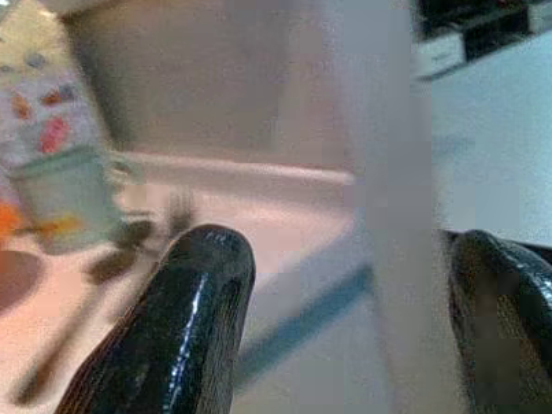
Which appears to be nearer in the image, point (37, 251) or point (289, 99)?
point (289, 99)

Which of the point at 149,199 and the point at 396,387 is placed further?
the point at 149,199

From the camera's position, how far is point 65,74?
596 millimetres

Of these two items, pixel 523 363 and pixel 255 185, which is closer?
pixel 523 363

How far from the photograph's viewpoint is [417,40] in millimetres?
418

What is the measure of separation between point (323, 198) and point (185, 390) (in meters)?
0.356

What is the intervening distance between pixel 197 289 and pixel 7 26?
60.9 centimetres

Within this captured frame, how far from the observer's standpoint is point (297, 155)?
43.4 centimetres

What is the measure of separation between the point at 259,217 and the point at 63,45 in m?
0.305

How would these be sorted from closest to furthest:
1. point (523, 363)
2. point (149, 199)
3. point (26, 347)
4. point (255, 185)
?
1. point (523, 363)
2. point (26, 347)
3. point (255, 185)
4. point (149, 199)

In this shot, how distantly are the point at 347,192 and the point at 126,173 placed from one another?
1.201 ft

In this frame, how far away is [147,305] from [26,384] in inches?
10.83

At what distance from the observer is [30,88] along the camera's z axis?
57.6 cm

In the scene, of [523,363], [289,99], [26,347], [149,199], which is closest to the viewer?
[523,363]

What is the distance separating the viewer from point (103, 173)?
50.6 centimetres

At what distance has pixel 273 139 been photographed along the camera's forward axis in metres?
0.450

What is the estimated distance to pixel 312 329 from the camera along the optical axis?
40.4cm

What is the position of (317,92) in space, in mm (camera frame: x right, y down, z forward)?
(29, -80, 390)

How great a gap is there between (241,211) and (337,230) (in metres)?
0.114

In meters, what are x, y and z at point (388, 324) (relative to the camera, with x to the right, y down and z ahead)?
(0.091, 0.094, 0.445)

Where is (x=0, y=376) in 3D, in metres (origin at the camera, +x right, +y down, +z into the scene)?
(-0.156, 0.096, 0.324)

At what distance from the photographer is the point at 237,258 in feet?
0.300

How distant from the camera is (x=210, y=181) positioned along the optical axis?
54.3 centimetres
